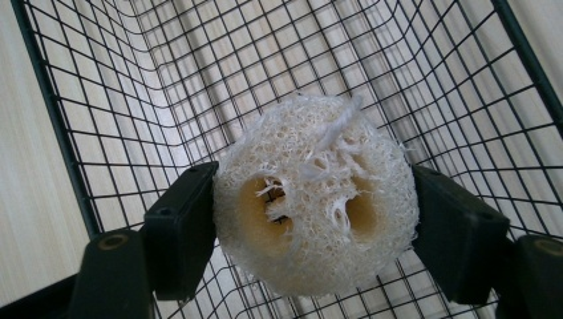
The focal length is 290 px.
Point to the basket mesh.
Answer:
(165,80)

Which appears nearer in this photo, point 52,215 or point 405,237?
point 405,237

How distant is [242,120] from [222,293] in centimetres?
10.4

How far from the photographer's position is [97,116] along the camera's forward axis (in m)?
0.191

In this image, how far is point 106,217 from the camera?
0.614 feet

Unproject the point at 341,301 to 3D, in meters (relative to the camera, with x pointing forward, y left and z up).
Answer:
(0.160, -0.034, -0.079)

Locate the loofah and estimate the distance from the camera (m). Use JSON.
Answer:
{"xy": [312, 200], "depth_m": 0.071}

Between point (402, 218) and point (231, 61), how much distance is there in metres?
0.142

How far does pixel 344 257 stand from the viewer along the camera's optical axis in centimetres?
7.2

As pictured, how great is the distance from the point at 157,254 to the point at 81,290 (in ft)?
0.058

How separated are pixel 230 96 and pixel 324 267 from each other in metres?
0.128

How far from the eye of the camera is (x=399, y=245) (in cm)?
7.2

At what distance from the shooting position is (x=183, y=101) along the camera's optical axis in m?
0.181

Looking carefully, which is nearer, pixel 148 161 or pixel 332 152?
pixel 332 152

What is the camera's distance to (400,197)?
7.1cm

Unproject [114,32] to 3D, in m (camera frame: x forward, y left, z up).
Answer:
(0.188, 0.109, 0.083)

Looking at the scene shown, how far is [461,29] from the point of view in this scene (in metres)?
0.154

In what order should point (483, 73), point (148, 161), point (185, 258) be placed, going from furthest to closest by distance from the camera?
point (148, 161)
point (483, 73)
point (185, 258)

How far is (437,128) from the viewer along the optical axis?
6.09 inches
